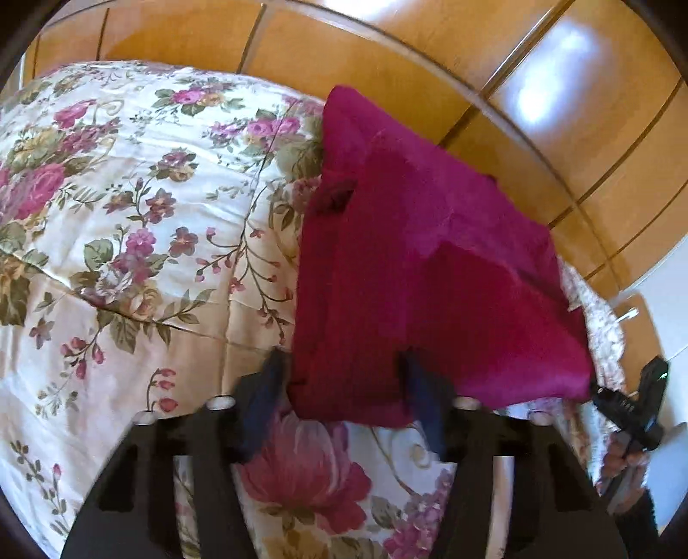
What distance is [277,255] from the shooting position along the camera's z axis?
14.0 centimetres

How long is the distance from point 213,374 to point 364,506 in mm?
87

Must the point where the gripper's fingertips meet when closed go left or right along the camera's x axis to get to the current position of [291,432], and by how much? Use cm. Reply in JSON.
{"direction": "left", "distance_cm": 2.1}

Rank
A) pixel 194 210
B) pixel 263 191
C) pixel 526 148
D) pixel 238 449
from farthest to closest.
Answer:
pixel 526 148
pixel 263 191
pixel 194 210
pixel 238 449

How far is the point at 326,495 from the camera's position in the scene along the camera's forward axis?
83 millimetres

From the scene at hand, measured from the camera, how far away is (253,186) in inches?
6.18

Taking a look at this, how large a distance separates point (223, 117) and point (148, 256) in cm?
15.6

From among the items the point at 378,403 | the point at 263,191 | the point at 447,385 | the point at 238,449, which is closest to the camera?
the point at 238,449

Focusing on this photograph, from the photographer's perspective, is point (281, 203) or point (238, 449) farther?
point (281, 203)

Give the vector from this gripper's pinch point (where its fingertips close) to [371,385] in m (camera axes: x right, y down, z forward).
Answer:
(0.011, 0.007, -0.025)

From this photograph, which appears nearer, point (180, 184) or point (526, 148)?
point (180, 184)

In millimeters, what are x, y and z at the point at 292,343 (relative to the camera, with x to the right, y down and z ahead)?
(-24, 25, 117)

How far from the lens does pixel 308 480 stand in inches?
3.30

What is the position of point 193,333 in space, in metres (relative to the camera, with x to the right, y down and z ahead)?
(-0.064, 0.019, 0.097)

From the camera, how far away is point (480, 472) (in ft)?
0.15

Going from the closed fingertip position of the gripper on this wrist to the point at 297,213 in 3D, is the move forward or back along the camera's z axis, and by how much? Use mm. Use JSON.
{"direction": "forward", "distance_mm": 33}

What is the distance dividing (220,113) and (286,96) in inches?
3.87

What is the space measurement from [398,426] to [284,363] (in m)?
0.06

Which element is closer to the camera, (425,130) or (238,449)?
(238,449)

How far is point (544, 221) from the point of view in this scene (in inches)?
19.35

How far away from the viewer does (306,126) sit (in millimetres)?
218

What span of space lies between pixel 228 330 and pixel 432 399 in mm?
87

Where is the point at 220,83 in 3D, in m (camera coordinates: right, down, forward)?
(-0.137, -0.225, 0.201)

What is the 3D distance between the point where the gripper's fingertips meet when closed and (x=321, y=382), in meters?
0.03

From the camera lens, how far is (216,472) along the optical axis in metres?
0.05

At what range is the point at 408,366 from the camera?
100 millimetres

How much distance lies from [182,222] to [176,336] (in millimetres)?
64
